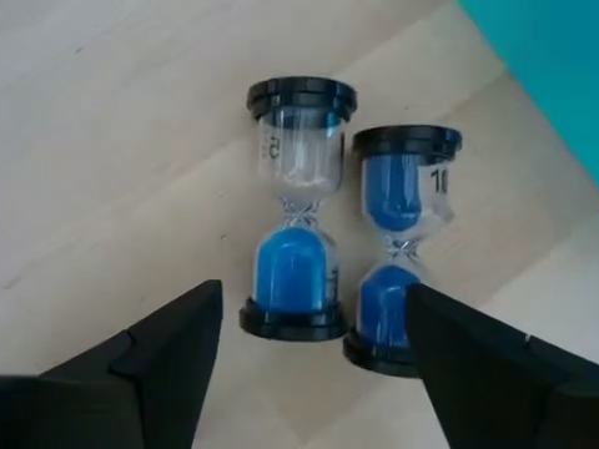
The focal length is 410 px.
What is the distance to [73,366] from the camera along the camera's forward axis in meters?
0.059

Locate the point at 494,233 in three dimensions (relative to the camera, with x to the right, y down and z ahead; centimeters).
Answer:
(10.3, 0.5, 22.0)

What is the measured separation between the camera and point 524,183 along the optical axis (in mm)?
223

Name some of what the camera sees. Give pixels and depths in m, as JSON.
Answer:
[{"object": "blue hourglasses", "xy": [296, 217], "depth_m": 0.177}]

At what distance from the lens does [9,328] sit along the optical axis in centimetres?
17.0

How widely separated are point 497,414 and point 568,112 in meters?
0.196

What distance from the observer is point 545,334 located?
0.228m

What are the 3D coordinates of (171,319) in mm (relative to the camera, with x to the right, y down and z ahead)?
(-26, 19, 79)

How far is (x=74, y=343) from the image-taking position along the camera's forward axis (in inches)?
6.94

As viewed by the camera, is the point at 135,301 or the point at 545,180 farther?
the point at 545,180

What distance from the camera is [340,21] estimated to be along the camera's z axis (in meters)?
0.200

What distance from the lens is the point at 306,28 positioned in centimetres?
19.7

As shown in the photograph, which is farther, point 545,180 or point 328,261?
point 545,180

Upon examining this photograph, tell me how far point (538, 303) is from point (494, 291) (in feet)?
0.091

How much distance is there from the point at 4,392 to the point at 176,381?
4.1cm

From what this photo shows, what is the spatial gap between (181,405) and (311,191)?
11.3 centimetres

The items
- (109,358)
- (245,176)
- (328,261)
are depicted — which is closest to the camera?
(109,358)

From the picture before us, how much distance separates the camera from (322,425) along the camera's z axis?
0.661 feet
